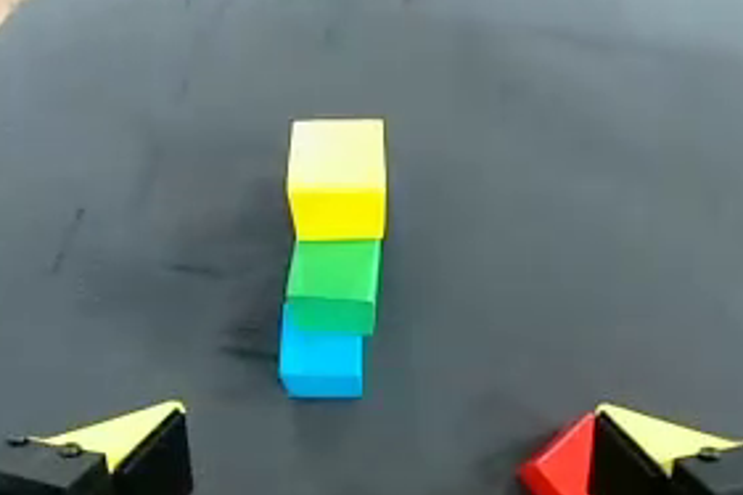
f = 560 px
Prompt: Quick one: the green cube at (337, 276) narrower than 1.9 inches? Return a boolean.
Response: true

Prompt: Imagine sliding the blue cube at (318, 358) to where the green cube at (337, 276) is: how far left/right, up/down and forward/back does it go, by the camera's axes? Give it in inches. Use signs: + is right and up and forward.
Response: 0.3, 1.3, -0.5

